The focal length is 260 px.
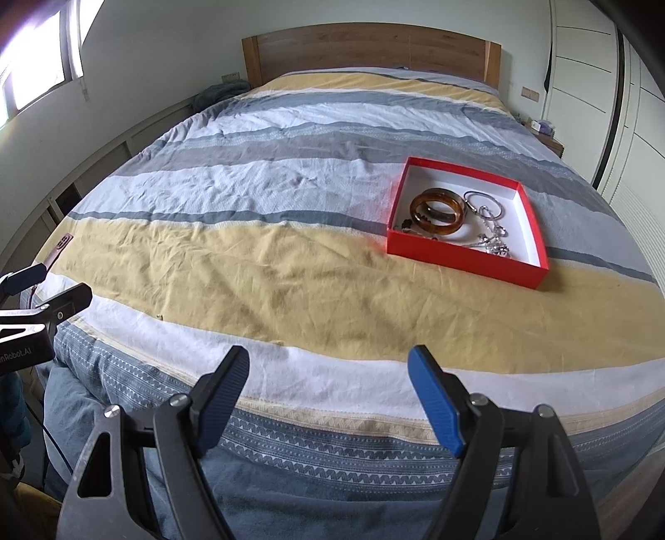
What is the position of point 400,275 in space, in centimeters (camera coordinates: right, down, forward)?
(7.7, -0.4, 26.8)

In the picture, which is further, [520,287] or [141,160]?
[141,160]

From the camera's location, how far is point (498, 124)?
0.746m

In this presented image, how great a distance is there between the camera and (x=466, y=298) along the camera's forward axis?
0.240 metres

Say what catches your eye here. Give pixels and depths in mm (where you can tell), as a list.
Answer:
- red box [459,260]: 258 mm
- striped duvet [257,250]: 301 mm
- tangled chain [495,245]

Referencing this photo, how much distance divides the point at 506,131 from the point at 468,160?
0.573 metres

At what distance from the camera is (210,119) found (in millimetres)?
922

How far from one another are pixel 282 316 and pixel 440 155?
0.462 m

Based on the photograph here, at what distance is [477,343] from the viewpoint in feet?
0.667

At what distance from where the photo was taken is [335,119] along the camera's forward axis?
65.3 centimetres

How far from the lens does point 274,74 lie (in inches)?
55.60

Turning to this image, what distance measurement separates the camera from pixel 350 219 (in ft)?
1.075

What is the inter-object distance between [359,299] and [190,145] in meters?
0.768

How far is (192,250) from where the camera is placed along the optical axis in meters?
0.307

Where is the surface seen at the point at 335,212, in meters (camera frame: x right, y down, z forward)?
(0.008, -0.092, 0.338)

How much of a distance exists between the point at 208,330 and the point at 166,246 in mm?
184

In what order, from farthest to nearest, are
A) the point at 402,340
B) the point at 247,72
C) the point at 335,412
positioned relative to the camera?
the point at 247,72
the point at 402,340
the point at 335,412

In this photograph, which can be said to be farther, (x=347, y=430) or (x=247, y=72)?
(x=247, y=72)
